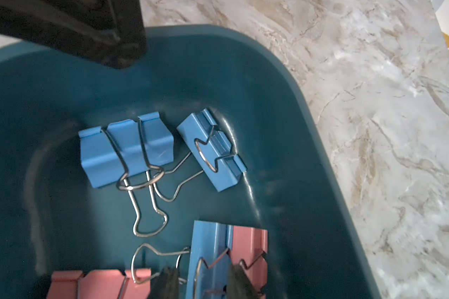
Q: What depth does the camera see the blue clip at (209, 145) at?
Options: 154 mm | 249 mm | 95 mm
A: 154 mm
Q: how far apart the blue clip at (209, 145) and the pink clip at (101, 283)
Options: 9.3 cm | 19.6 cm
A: 9.3 cm
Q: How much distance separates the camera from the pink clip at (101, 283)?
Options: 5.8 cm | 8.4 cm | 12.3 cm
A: 12.3 cm
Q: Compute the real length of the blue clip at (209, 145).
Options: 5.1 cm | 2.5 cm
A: 5.1 cm
